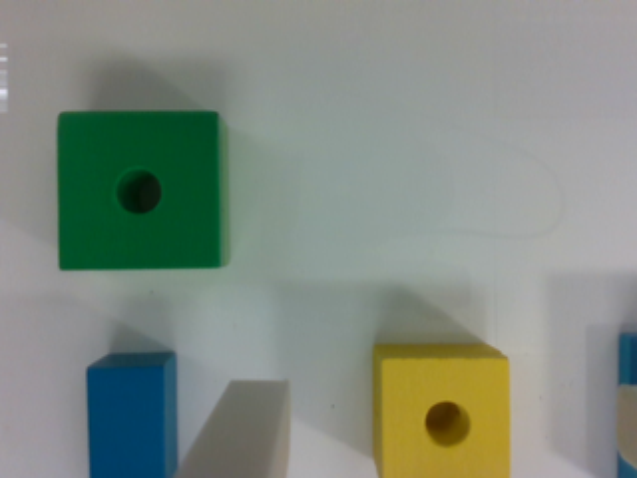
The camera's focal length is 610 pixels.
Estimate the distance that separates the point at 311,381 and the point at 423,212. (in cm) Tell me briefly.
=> The Euclidean distance from the point at 311,381 to the point at 423,212 measures 9 centimeters.
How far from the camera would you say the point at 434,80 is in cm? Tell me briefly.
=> Looking through the camera, the point at 434,80 is about 26 centimeters away.
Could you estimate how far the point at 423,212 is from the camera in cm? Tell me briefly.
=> The camera is separated from the point at 423,212 by 26 centimeters.
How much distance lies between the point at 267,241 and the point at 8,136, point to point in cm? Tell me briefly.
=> The distance from the point at 267,241 to the point at 8,136 is 12 centimeters.
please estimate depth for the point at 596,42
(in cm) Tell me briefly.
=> The camera is separated from the point at 596,42 by 26 centimeters.
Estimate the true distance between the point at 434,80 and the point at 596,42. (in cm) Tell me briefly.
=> The point at 596,42 lies at a distance from the point at 434,80 of about 7 centimeters.
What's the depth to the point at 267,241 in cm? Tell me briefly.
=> The camera sees the point at 267,241 at a depth of 26 centimeters.
